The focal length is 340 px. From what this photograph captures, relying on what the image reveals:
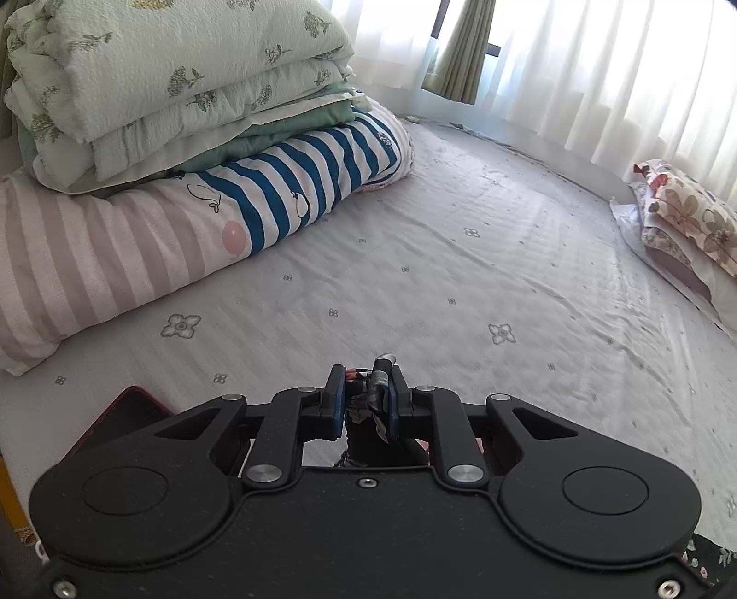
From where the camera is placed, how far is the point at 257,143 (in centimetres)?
45.0

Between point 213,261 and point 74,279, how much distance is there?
6.57 inches

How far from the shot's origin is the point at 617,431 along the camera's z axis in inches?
12.98

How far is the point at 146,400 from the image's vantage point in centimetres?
24.7

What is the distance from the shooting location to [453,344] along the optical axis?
15.55 inches

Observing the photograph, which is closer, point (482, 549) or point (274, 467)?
point (482, 549)

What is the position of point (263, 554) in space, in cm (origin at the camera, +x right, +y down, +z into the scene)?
(-1.6, 4.0, 3.9)

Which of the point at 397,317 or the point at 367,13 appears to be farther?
the point at 367,13

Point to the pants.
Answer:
(376, 406)

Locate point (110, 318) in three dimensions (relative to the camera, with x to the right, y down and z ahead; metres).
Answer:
(-0.268, 0.029, 0.285)

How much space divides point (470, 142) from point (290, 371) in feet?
4.19

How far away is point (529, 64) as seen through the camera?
3.594 feet

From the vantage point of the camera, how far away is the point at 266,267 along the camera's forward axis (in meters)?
0.43

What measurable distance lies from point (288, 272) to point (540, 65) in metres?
1.38

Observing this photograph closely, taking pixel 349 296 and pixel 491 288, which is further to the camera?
pixel 491 288

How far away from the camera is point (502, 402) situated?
0.09 m

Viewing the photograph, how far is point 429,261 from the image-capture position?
51.7 cm

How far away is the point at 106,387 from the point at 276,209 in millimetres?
297
